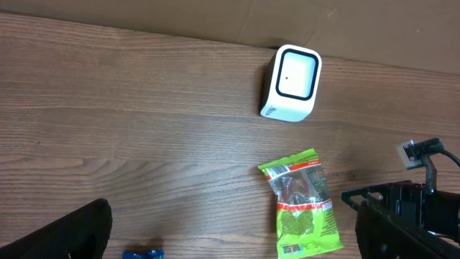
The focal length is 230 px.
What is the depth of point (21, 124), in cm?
37.4
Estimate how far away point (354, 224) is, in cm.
8.1
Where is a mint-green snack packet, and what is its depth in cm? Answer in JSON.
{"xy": [307, 231], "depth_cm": 38.5}
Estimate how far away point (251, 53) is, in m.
0.50
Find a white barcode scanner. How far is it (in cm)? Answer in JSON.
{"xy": [292, 70], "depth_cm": 41.6}
